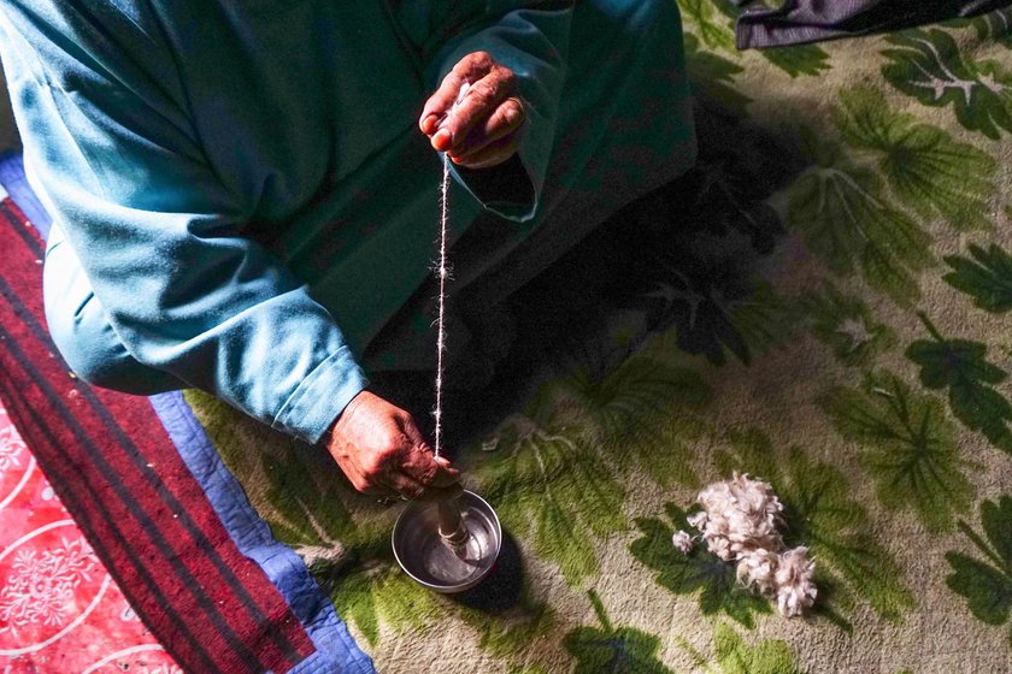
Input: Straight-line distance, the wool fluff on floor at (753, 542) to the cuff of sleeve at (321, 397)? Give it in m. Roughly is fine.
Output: That's roughly 0.65 m.
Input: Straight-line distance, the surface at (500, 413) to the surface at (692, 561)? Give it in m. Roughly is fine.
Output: That's roughly 0.35 m.
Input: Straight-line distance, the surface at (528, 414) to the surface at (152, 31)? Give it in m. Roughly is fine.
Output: That's roughly 0.77 m.
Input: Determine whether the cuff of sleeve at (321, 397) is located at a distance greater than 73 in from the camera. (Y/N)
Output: N
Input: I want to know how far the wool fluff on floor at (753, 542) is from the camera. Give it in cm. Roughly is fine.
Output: The camera is 168 cm from the wool fluff on floor at (753, 542).
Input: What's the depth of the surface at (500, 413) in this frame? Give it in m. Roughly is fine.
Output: Around 1.84 m.
